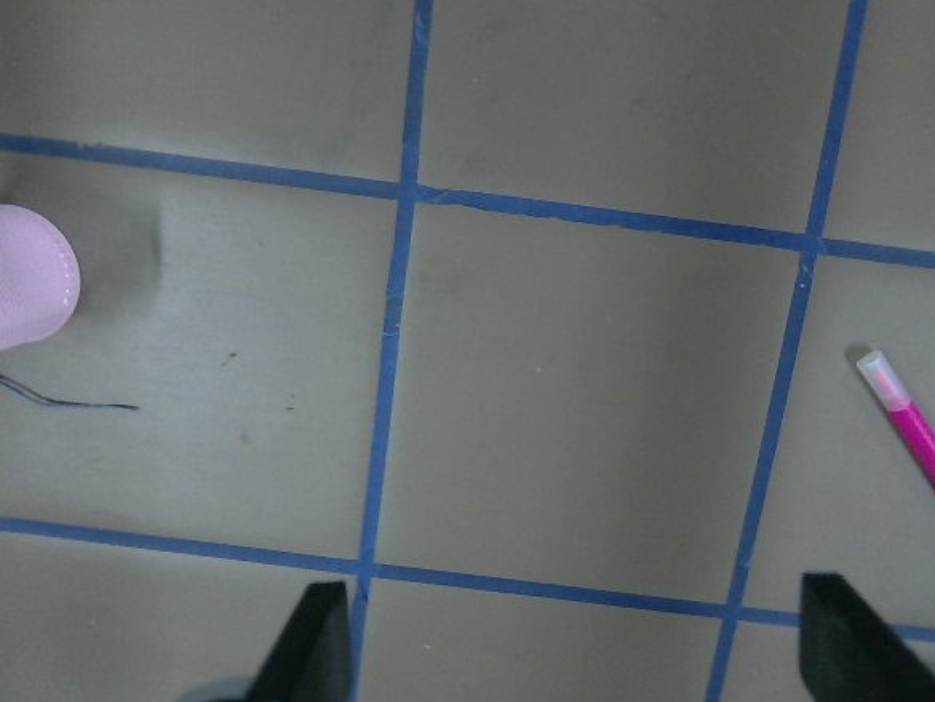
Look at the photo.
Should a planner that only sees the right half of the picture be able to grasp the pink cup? no
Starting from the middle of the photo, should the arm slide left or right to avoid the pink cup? right
